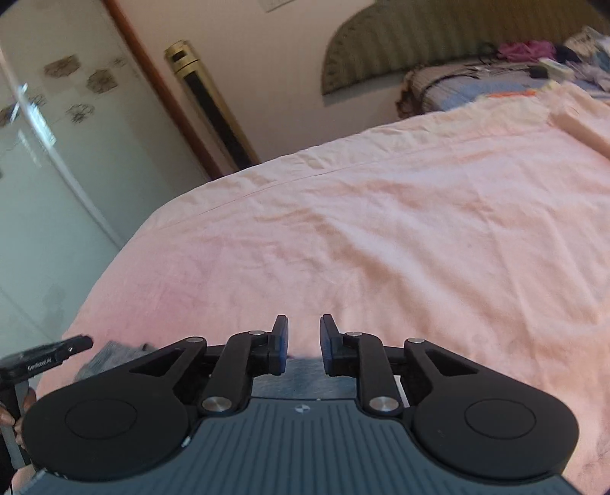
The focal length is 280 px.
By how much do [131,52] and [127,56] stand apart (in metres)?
0.050

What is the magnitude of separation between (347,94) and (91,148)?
115.5 cm

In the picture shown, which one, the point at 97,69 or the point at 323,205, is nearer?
the point at 323,205

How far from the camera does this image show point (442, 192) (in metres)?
0.283

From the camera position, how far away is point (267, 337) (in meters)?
0.100

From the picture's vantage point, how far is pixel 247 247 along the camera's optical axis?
38.4 centimetres

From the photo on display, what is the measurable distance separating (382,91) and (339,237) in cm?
113.4

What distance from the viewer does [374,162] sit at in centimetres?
40.6

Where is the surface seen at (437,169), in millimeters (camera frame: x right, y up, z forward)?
(172, 108, 319)

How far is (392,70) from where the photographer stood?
1.013 m

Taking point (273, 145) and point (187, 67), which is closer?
point (187, 67)

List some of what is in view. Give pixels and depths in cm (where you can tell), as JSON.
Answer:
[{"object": "wrinkled pink sheet", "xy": [419, 228], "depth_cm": 26.1}, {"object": "pale door", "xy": [50, 171]}]

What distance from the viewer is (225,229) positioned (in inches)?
17.83

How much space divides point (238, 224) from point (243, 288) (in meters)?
0.153

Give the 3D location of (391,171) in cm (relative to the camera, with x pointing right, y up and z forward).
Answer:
(12.3, 11.5, 36.5)

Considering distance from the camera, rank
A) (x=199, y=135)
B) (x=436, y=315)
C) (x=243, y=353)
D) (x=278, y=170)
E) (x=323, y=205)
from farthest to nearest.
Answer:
(x=199, y=135), (x=278, y=170), (x=323, y=205), (x=436, y=315), (x=243, y=353)

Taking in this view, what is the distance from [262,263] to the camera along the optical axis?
13.46 inches

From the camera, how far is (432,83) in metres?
0.749
